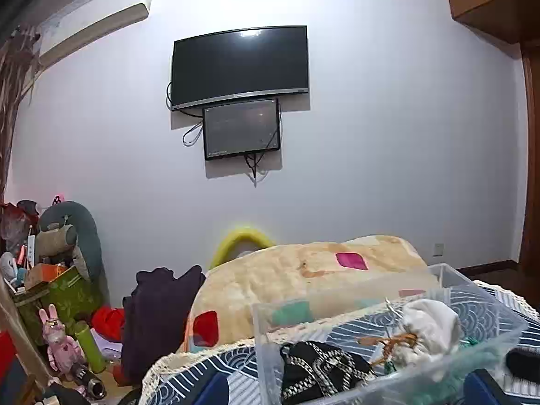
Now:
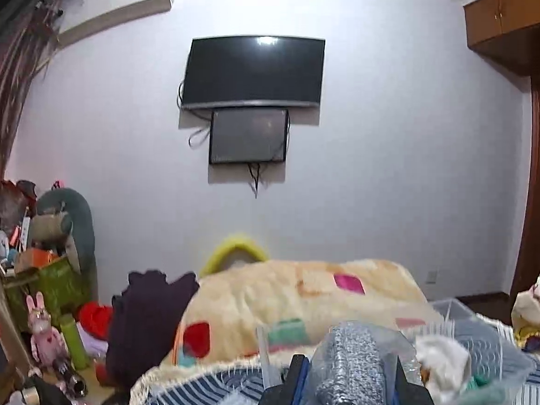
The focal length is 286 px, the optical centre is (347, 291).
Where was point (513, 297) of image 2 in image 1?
[522, 264]
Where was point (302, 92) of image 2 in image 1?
[290, 79]
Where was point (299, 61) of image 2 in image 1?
[283, 50]
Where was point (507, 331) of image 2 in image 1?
[505, 295]
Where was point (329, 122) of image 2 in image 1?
[320, 105]
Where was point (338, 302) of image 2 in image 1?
[341, 279]
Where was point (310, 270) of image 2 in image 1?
[312, 251]
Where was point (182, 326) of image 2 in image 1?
[191, 318]
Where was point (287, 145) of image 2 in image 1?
[280, 132]
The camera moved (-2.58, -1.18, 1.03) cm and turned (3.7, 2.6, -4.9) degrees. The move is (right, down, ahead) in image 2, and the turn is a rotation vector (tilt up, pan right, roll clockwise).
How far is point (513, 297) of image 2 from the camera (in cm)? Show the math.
In image 1: (522, 264)
Lens distortion: too large to triangulate
Depth ≈ 217.8 cm
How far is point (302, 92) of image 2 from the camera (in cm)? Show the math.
In image 1: (290, 79)
Lens distortion: too large to triangulate
Depth ≈ 118.4 cm
